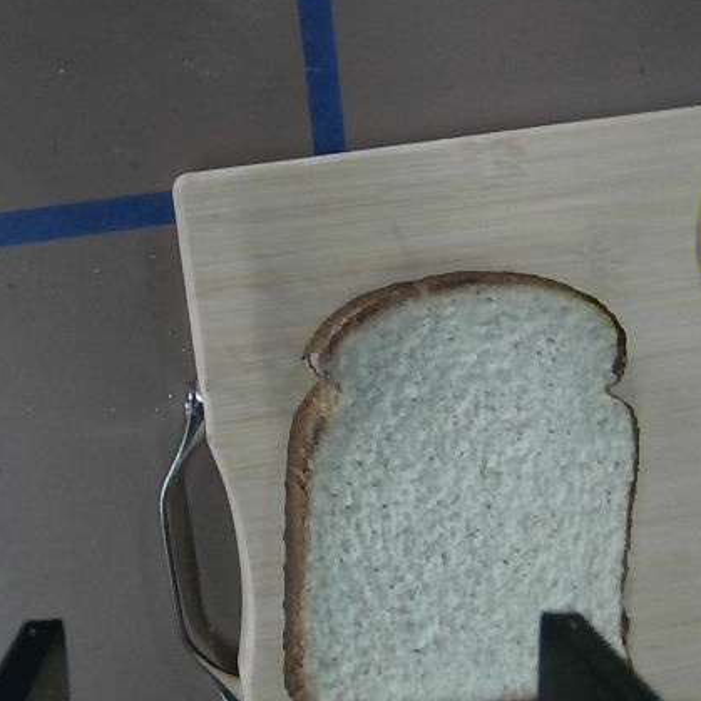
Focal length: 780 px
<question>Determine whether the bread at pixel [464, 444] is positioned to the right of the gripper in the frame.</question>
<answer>yep</answer>
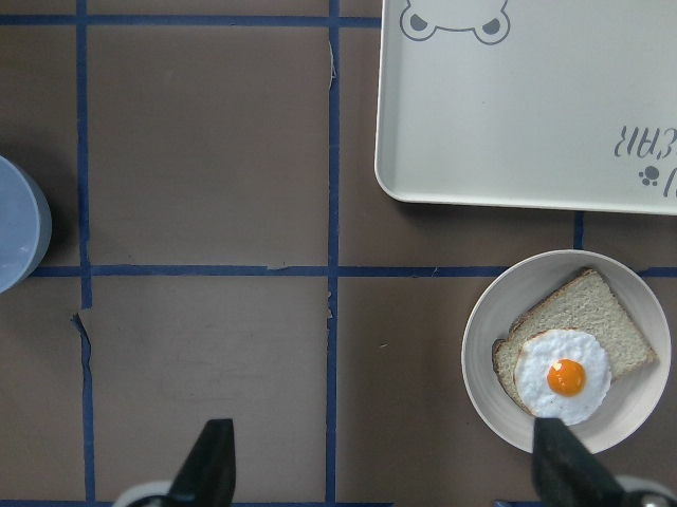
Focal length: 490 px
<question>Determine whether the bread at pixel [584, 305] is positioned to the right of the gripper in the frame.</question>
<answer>yep</answer>
